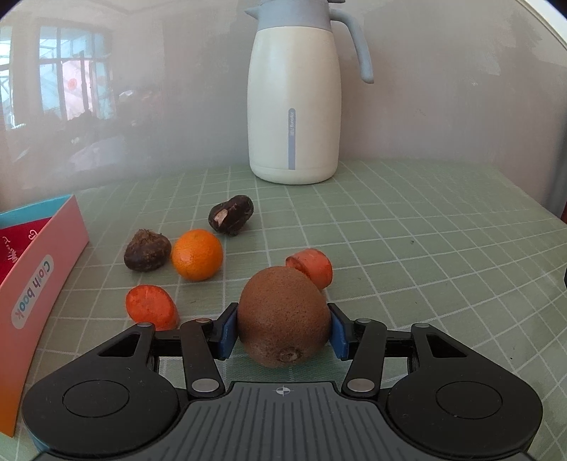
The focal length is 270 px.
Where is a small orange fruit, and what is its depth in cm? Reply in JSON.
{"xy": [197, 251], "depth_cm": 17.4}
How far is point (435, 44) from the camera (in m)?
0.321
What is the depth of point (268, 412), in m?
0.052
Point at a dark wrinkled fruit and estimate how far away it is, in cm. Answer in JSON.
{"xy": [148, 250], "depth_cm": 18.7}
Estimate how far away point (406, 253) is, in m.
0.214
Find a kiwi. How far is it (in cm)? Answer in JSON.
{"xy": [284, 316], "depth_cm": 10.8}
